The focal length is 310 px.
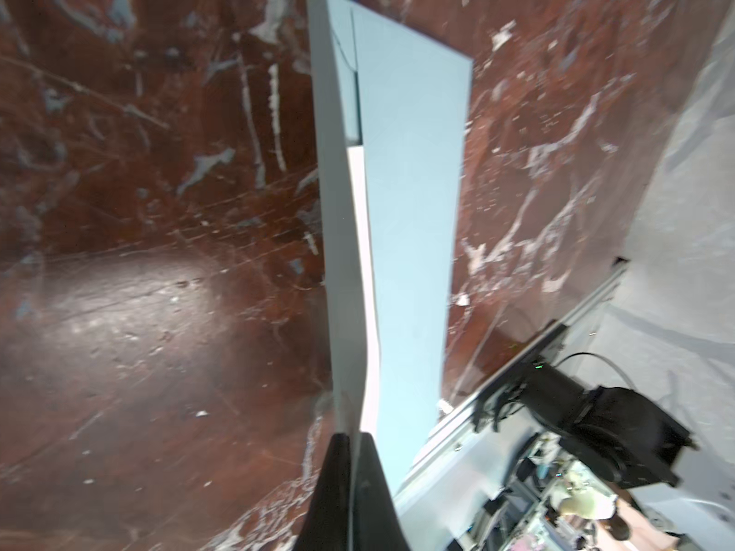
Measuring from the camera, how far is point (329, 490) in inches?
2.79

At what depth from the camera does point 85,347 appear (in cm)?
9.8

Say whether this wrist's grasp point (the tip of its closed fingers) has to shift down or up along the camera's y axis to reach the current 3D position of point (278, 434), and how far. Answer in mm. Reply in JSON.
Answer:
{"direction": "down", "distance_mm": 37}

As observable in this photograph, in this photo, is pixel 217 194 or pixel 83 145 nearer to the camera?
pixel 83 145

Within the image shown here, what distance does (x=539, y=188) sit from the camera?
252mm

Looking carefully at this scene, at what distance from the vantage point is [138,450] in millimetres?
126

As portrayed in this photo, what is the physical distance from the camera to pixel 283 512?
0.22m

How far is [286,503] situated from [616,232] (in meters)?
0.52

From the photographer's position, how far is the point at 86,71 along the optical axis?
0.242ft

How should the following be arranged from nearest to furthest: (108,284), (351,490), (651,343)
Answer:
(351,490) → (108,284) → (651,343)

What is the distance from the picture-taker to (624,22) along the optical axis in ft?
0.75

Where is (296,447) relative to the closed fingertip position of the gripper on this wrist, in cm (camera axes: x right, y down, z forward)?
(-4.1, 5.3, 10.0)

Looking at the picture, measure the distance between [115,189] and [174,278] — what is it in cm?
3.3

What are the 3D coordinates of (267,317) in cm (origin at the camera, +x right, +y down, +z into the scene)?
(-4.6, 1.8, 14.0)

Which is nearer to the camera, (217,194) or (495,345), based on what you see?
(217,194)

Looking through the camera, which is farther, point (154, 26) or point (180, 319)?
point (180, 319)

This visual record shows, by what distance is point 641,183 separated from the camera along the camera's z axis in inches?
16.90

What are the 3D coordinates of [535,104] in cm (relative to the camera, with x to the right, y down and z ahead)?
(10.6, -10.2, 20.2)

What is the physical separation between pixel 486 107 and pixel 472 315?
15.8 cm

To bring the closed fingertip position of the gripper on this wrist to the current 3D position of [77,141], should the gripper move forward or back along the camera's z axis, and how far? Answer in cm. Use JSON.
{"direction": "back", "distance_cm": 1.8}

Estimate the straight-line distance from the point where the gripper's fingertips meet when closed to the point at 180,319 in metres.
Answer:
0.08

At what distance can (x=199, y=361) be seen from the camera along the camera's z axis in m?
0.13

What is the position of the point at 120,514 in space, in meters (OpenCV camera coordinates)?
(-0.112, 0.101, 0.134)

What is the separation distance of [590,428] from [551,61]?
0.33 m

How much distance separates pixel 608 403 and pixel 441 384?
20.4 centimetres

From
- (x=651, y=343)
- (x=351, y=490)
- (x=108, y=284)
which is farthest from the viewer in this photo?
(x=651, y=343)

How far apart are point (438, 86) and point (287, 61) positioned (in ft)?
0.24
